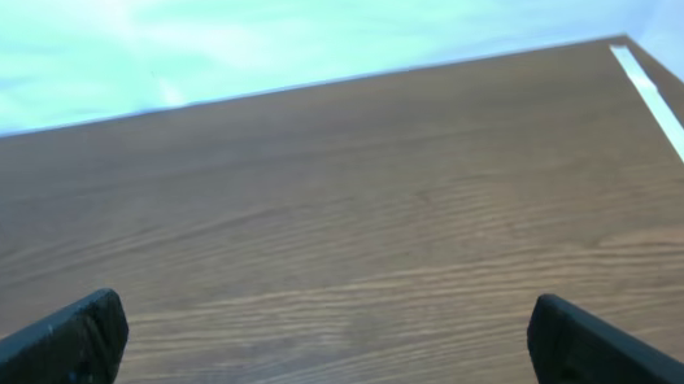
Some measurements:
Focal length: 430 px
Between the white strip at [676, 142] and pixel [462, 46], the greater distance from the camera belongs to pixel [462, 46].
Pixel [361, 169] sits 23 inches from the camera.
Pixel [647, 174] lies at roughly 21 inches from the camera.
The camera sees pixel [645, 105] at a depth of 24 inches.
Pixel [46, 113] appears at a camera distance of 27 inches.
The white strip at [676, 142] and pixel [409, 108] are 14 inches apart.
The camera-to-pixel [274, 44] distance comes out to 26 inches.
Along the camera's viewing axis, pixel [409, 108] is 26 inches out.
